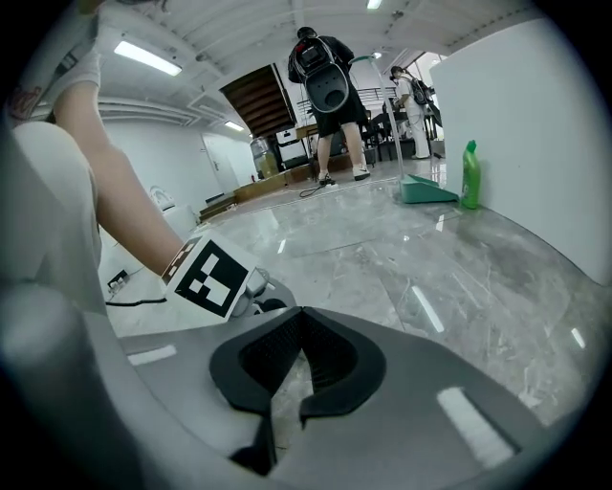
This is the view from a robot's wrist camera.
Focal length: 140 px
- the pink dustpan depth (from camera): Not in this picture
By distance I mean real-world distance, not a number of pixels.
- Euclidean pixel (215, 164)–pixel (333, 187): 4297 mm
- straight-line distance pixel (296, 281) to pixel (388, 320): 206 mm
- green dustpan in frame: Yes
